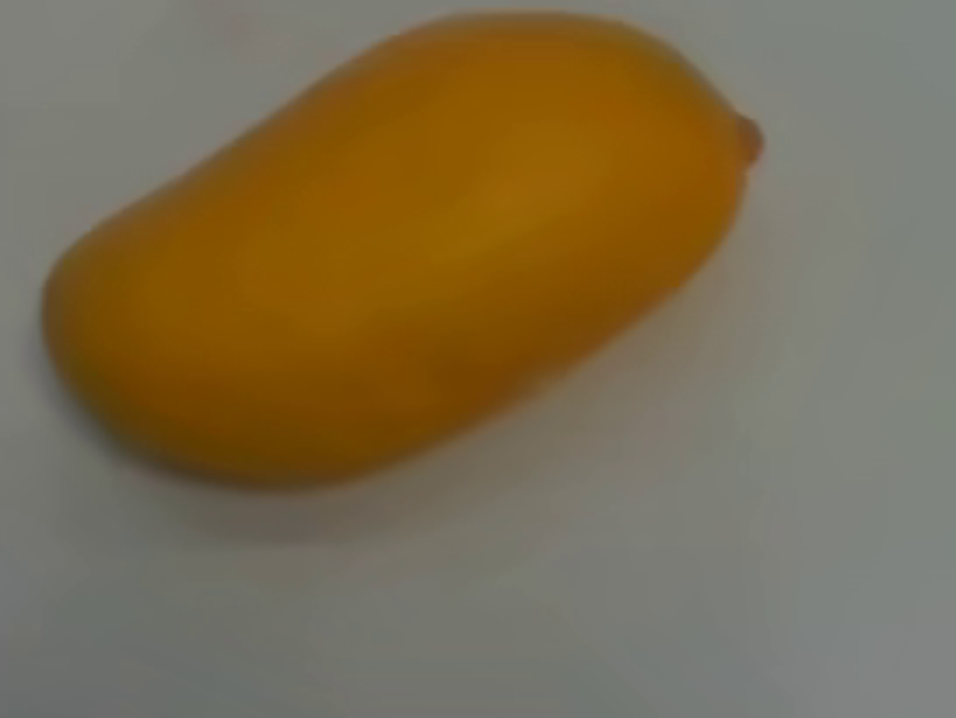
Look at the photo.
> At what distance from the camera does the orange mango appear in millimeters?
Around 340 mm
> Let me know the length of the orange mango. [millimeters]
Around 115 mm
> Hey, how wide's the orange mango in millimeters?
Around 63 mm
